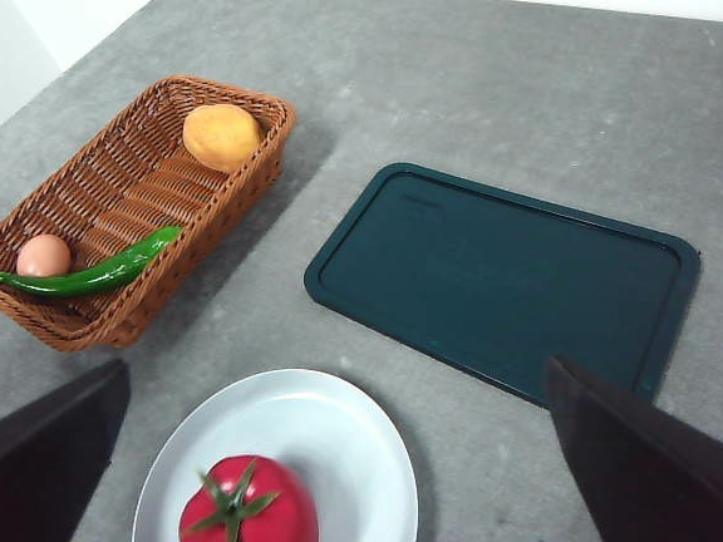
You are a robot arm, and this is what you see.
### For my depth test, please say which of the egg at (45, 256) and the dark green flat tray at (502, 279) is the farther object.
egg

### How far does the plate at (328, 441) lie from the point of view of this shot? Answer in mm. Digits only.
386

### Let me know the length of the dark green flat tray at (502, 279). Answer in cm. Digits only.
26.8

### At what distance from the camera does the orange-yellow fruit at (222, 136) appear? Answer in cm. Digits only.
51.9

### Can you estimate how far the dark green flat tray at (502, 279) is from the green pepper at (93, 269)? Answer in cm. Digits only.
34.2

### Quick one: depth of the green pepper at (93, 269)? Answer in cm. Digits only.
49.1

